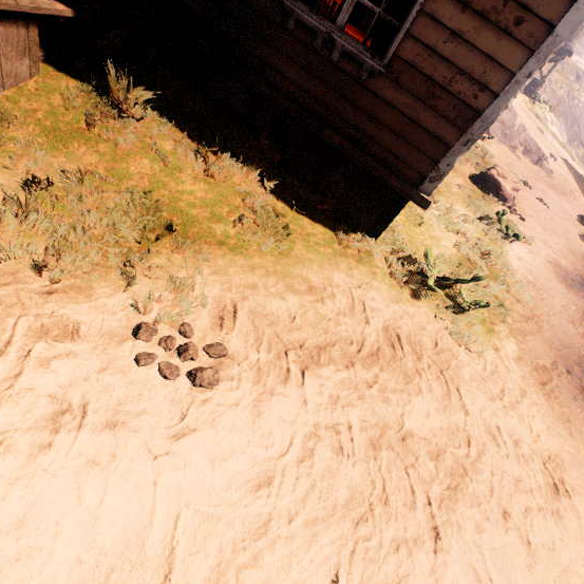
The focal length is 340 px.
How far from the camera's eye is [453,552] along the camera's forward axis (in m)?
2.62

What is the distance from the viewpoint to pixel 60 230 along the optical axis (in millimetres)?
2679

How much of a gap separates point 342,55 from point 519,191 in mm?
11934

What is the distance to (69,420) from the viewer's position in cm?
205

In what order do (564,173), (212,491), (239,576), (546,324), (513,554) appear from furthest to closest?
(564,173), (546,324), (513,554), (212,491), (239,576)

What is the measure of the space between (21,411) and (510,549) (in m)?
3.80

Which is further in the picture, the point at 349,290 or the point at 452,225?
the point at 452,225

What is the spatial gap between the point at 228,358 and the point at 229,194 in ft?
6.98

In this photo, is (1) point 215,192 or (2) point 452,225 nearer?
(1) point 215,192

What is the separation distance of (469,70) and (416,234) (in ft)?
9.32

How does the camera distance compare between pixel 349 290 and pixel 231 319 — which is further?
pixel 349 290

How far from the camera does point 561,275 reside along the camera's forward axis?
8.43m

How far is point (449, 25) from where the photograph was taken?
11.1 feet

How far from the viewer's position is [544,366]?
508 centimetres

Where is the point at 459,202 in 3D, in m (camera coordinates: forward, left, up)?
(8.48, -4.23, 2.27)

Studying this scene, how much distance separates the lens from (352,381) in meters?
3.23

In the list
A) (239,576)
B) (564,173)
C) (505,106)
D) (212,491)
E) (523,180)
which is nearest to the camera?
(239,576)

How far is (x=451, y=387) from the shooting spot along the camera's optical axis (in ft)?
12.6

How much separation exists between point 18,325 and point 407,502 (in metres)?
3.11

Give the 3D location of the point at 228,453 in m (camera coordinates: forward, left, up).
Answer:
(2.34, 0.43, -1.10)

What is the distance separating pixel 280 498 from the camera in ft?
7.52

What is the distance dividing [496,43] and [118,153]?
402 centimetres

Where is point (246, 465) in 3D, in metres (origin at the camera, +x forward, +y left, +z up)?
(2.34, 0.31, -1.18)
